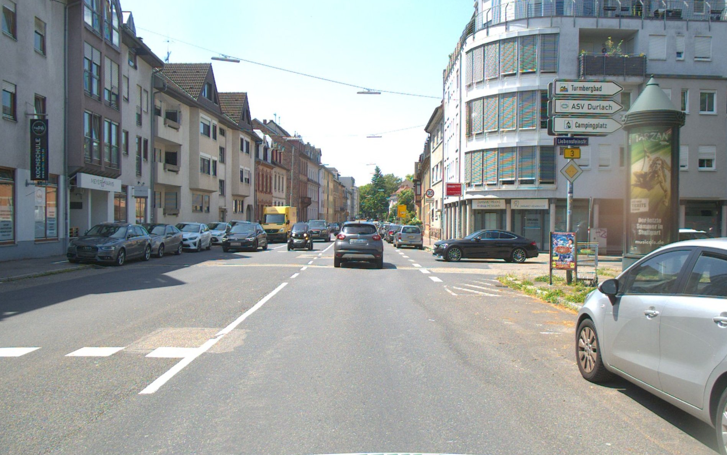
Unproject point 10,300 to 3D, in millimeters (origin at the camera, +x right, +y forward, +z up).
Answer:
(-6865, 12106, -1362)

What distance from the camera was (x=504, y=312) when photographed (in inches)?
424

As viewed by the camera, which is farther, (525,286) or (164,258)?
(164,258)

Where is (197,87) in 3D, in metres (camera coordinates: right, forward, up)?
(-12.32, 46.01, 9.88)

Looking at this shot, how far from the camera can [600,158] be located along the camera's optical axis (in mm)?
32385

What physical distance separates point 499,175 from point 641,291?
2852 centimetres

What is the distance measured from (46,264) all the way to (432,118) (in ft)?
123

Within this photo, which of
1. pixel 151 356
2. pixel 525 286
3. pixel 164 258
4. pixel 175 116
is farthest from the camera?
pixel 175 116

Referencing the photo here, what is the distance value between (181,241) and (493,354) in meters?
25.1

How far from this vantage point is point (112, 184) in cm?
3029

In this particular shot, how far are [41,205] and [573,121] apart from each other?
20185 millimetres

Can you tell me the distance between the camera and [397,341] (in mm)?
8089

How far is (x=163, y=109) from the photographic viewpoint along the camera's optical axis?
43.2 metres

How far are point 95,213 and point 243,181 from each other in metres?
28.4

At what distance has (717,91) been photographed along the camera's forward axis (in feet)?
105

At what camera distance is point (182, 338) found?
793 cm

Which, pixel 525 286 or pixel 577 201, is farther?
pixel 577 201

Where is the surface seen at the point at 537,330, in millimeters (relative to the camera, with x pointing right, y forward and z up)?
(2543, 9037, -1429)

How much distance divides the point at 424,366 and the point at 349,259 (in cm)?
1501

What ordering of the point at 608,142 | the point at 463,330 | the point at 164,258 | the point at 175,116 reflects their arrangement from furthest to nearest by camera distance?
the point at 175,116 > the point at 608,142 > the point at 164,258 > the point at 463,330

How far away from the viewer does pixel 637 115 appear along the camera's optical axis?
17274 mm

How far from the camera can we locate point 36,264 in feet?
68.8

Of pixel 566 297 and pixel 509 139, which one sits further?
pixel 509 139
